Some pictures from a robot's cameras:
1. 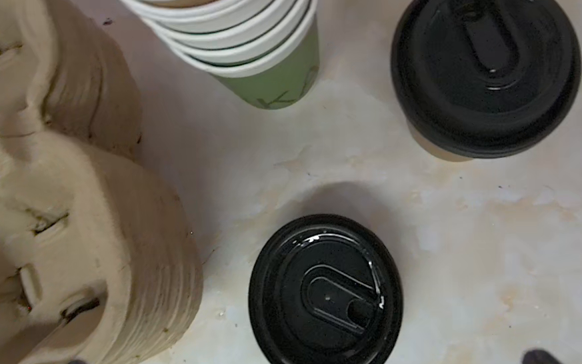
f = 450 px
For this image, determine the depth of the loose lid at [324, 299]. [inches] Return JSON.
{"result_in": 11}
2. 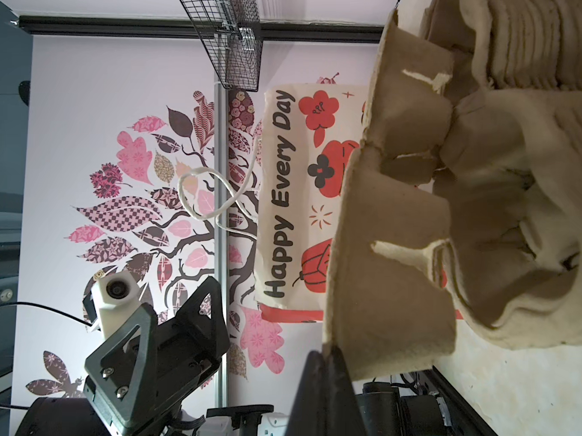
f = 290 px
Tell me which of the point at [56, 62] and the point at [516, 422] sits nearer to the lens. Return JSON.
{"result": "point at [516, 422]"}
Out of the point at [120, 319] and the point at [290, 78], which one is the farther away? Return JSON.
{"result": "point at [290, 78]"}
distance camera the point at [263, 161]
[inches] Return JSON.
{"result_in": 10}
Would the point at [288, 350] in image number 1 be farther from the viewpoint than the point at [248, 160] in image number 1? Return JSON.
{"result": false}
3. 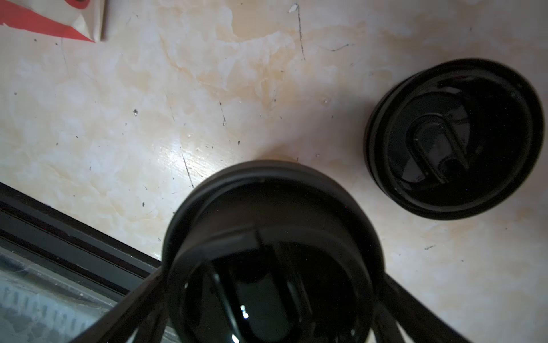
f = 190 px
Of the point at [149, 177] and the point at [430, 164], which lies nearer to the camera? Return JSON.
{"result": "point at [430, 164]"}
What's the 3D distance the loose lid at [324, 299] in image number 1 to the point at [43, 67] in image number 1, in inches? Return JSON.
{"result_in": 8}
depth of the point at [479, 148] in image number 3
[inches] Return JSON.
{"result_in": 5}
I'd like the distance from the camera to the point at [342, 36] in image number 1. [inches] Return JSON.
{"result_in": 13}
